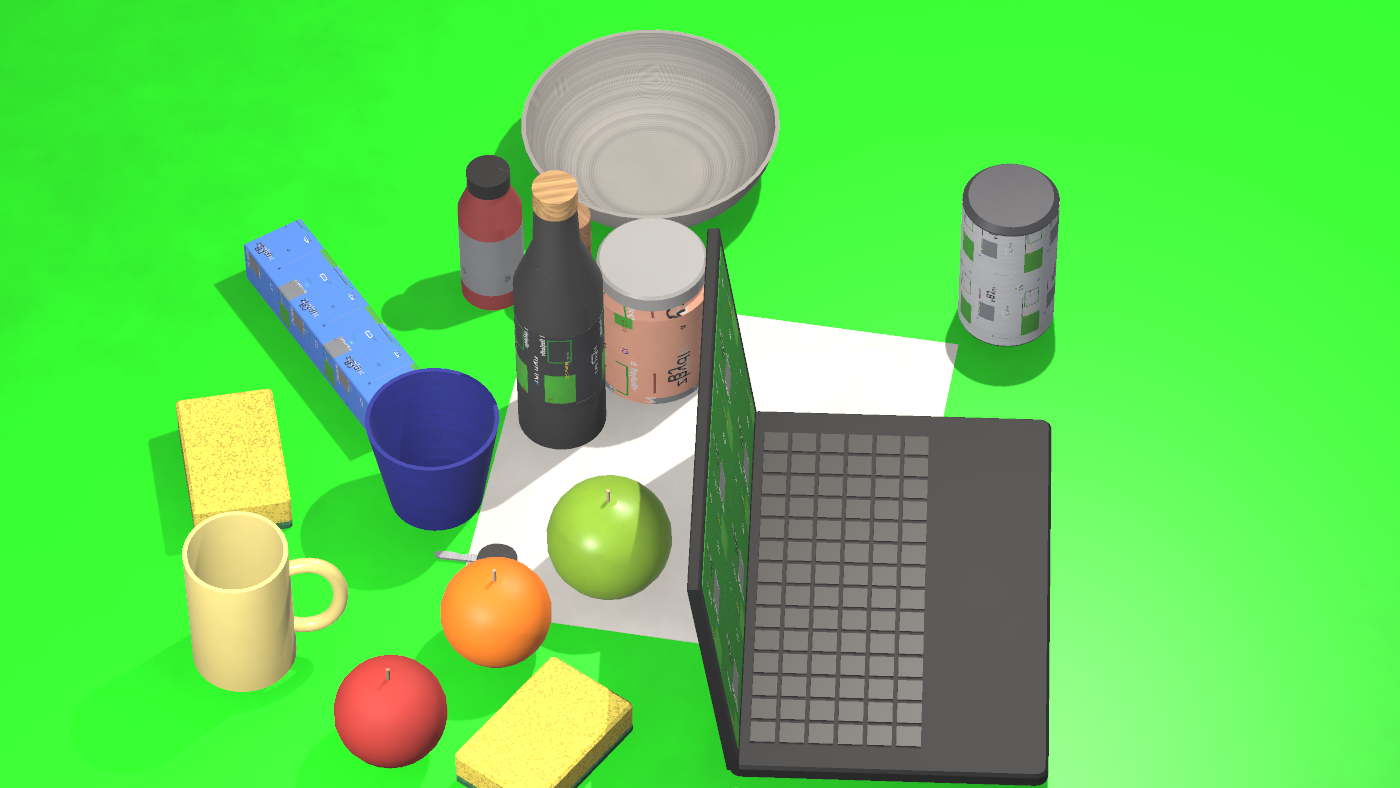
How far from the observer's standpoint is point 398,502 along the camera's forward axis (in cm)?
420.3

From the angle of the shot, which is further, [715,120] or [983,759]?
[715,120]

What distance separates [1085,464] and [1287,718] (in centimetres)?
25.0

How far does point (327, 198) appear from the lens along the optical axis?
14.481ft

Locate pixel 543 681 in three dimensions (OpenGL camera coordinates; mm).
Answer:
(-102, -187, -4098)

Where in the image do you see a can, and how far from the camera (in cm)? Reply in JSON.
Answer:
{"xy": [1008, 254], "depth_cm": 424.4}

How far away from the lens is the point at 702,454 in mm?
4004

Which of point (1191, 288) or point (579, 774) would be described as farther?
point (1191, 288)

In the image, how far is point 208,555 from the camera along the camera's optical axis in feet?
13.495

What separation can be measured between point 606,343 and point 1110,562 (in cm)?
37.3

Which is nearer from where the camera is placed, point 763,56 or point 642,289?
point 642,289

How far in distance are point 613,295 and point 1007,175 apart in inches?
11.11

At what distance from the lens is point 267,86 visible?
14.713 ft

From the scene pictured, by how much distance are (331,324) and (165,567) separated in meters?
0.215

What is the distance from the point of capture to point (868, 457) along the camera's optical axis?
13.909 feet

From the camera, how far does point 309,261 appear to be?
4.328m

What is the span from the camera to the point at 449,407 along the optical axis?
422.3 centimetres

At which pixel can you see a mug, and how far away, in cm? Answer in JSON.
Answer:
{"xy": [248, 600], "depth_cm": 405.9}

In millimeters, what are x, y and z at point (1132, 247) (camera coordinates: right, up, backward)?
(301, 102, -4380)
